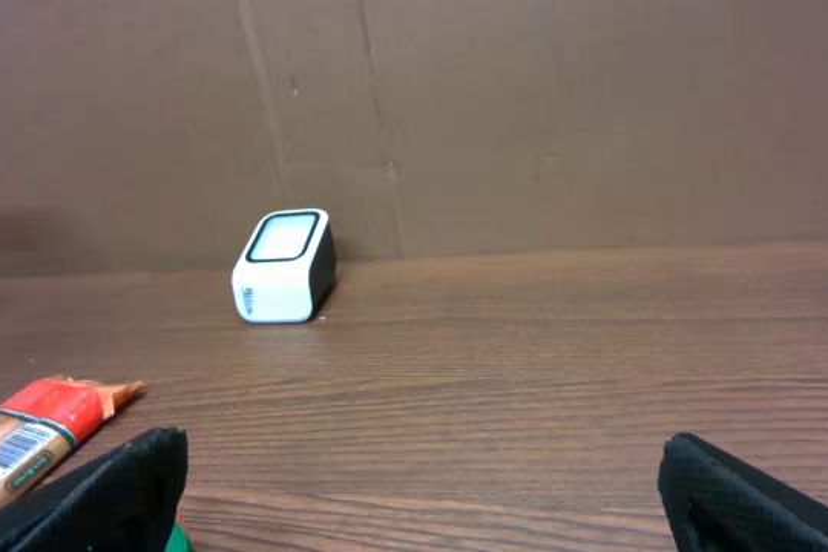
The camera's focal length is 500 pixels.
To bring the tool in line with the small orange packet, nudge it left.
